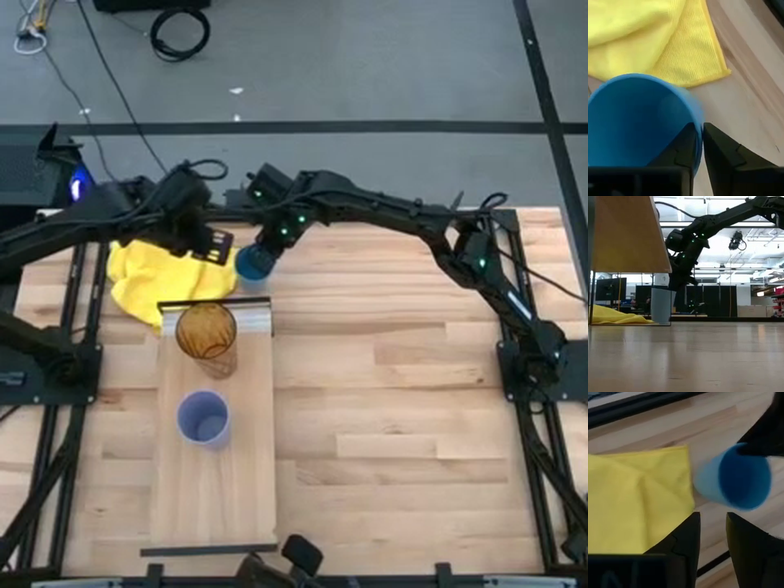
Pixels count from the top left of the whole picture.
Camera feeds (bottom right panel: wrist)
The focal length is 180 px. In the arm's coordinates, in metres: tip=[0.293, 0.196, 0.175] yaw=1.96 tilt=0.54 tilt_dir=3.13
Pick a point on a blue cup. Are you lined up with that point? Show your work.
Blue cup: pixel (734, 476)
Going straight down, the gripper lands at: (679, 519)
Error right in the picture ≈ 0.066 m
Error up in the picture ≈ 0.057 m
Picture right, in the arm's axes = (cos(yaw), sin(yaw)) = (cos(1.96), sin(1.96)) = (-0.379, 0.925)
Picture up, in the arm's axes = (-sin(yaw), cos(yaw)) = (-0.925, -0.379)
Move = error right * picture right + error up * picture up = 0.066 * (-0.379, 0.925) + 0.057 * (-0.925, -0.379) = (-0.078, 0.039) m
Goal = tip + move = (0.293, 0.196) + (-0.078, 0.039) = (0.215, 0.235) m
Distance to move = sqrt((-0.078)^2 + 0.039^2) = 0.087 m
Lined up (within 0.02 m)? 0.087 >= 0.02, so no
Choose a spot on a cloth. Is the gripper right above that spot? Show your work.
Cloth: pixel (599, 495)
Going straight down, the gripper lands at: (679, 519)
Error right in the picture ≈ -0.118 m
Error up in the picture ≈ 0.033 m
Picture right, in the arm's axes = (cos(yaw), sin(yaw)) = (cos(1.96), sin(1.96)) = (-0.379, 0.925)
Picture up, in the arm's axes = (-sin(yaw), cos(yaw)) = (-0.925, -0.379)
Move = error right * picture right + error up * picture up = -0.118 * (-0.379, 0.925) + 0.033 * (-0.925, -0.379) = (0.014, -0.122) m
Goal = tip + move = (0.293, 0.196) + (0.014, -0.122) = (0.307, 0.074) m
Distance to move = sqrt(0.014^2 + (-0.122)^2) = 0.123 m
Lined up (within 0.02 m)? 0.123 >= 0.02, so no
